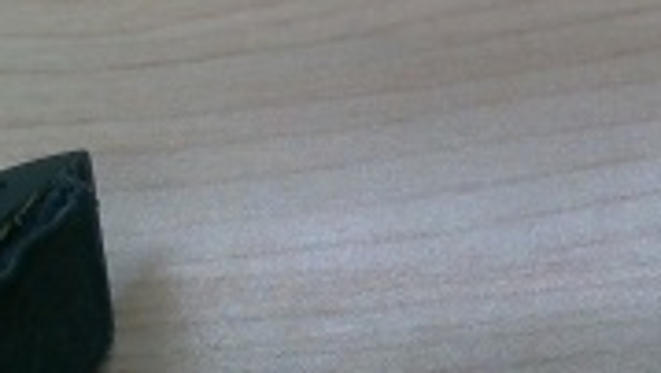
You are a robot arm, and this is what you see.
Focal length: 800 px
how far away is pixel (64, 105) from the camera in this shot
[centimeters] 14.3
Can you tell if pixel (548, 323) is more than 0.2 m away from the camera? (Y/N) N.
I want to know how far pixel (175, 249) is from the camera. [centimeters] 13.2
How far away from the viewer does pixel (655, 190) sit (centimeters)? 12.6
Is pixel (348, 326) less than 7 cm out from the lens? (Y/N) N.
